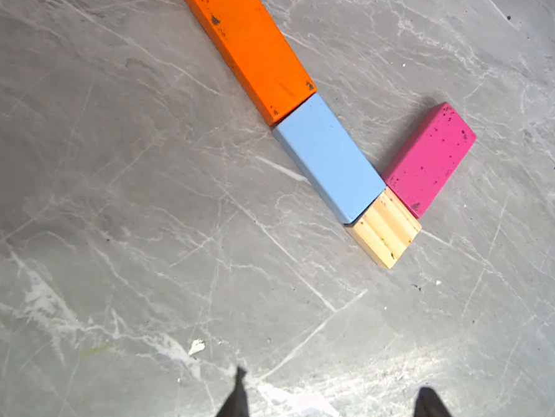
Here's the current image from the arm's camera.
Checking: how far is the orange block near (241, 26) from the light blue block near (329, 157)?
approx. 0.075 m
Checking: how far is the wood block near (384, 229) from the magenta block near (430, 159)?
approx. 0.046 m
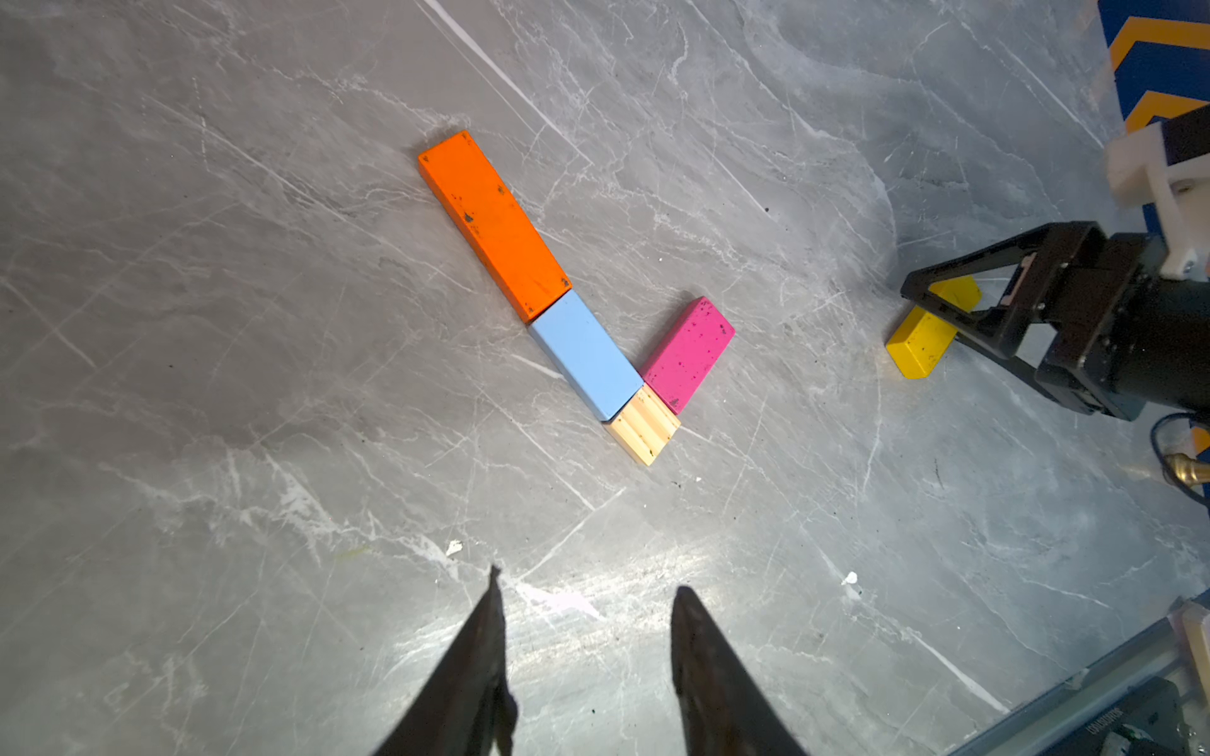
Checking: how far is the small wood block near (643, 424) from the pink block near (686, 353)?
approx. 0.045 m
Checking: how far is the light blue block near (585, 353) from the orange block near (495, 227)?
approx. 0.072 m
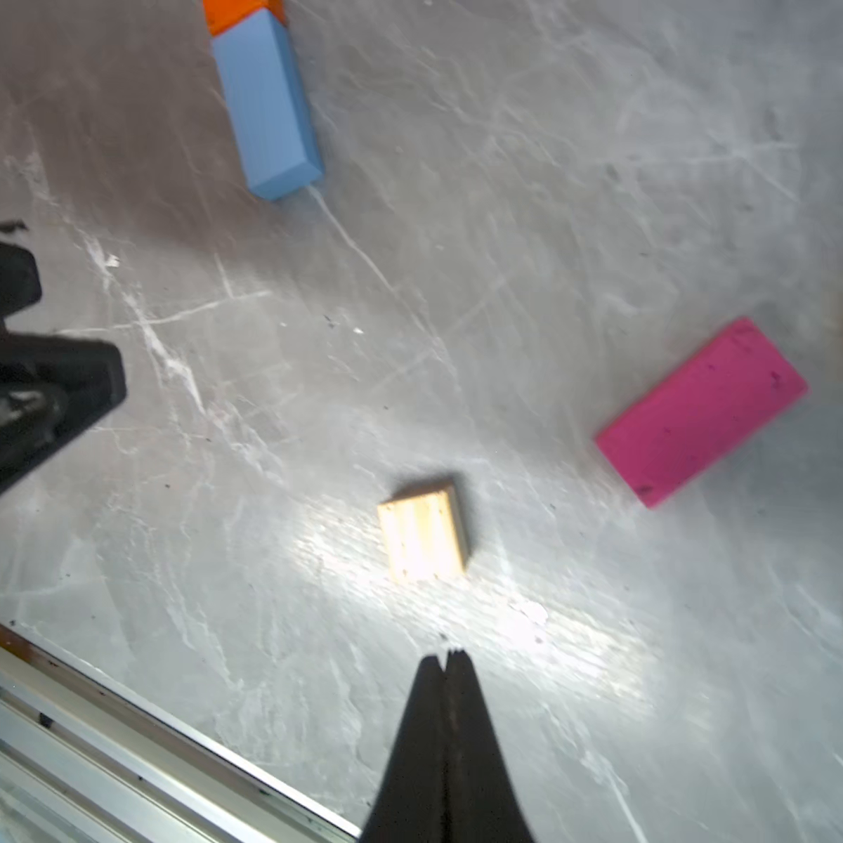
Checking: how far is the wood block near (423, 536) from the grey table near (736, 657)?
approx. 0.119 m
